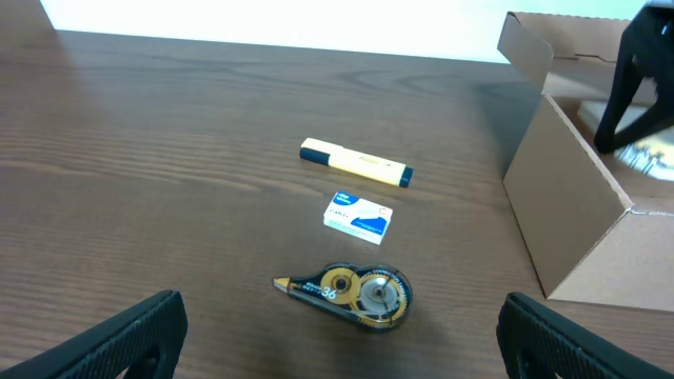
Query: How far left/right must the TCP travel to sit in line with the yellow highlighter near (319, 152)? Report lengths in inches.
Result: left by 0.8
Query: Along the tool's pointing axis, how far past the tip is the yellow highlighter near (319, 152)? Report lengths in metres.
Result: 0.261
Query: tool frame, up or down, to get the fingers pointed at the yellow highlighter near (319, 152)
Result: down
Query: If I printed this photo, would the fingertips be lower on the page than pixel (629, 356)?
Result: no
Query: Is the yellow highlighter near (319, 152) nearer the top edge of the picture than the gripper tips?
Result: yes
